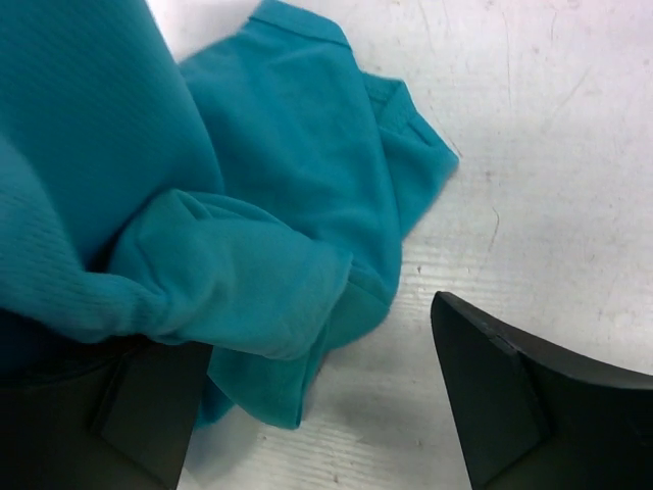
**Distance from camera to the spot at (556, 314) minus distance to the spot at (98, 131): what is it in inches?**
3 inches more distance.

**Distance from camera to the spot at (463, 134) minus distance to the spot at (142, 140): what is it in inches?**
4 inches more distance.

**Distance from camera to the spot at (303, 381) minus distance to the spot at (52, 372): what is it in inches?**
4 inches more distance.

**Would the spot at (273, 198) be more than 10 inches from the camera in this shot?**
nope

